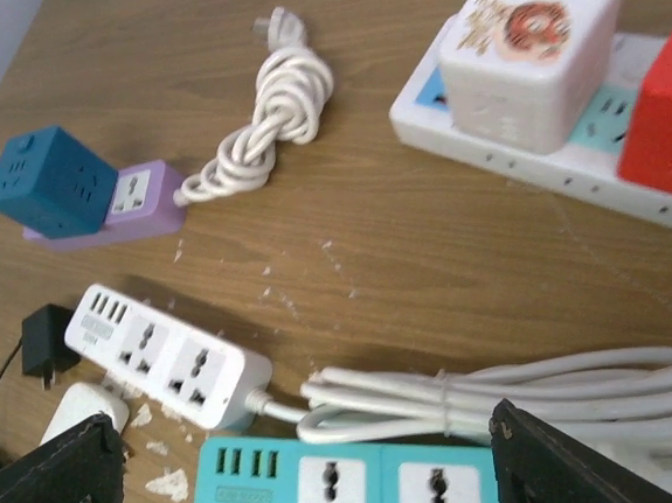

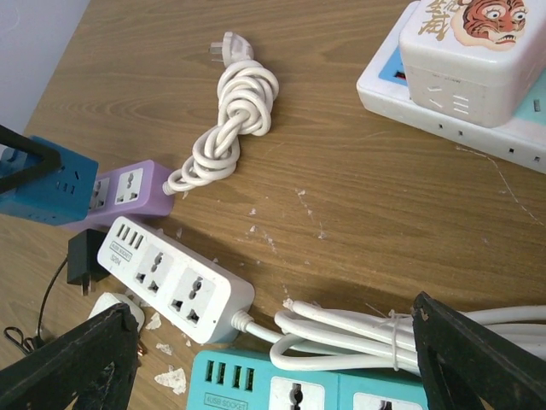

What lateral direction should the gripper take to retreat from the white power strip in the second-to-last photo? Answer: right
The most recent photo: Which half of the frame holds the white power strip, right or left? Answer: right
